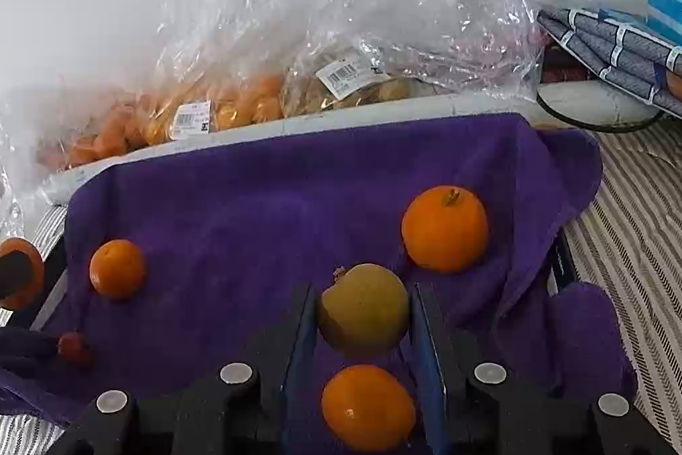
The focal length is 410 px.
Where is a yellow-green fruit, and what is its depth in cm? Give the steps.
Position in the image: (363, 315)
Opposite edges: (318, 309), (409, 309)
Span in pixels = 409 - 318 = 91 px
True span ~ 2.4 cm
Distance = focal length * true span / span in pixels = 410 * 2.4 / 91 = 10.8 cm
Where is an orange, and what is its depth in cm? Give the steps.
Position in the image: (444, 228)
Opposite edges: (401, 229), (490, 229)
Span in pixels = 490 - 401 = 89 px
True span ~ 4.3 cm
Distance = focal length * true span / span in pixels = 410 * 4.3 / 89 = 19.8 cm
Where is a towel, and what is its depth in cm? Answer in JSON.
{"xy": [255, 216], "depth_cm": 26.6}
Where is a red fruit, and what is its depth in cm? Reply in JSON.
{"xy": [72, 346], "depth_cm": 18.7}
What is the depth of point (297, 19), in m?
0.365
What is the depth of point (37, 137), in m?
0.328
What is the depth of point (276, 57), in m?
0.378
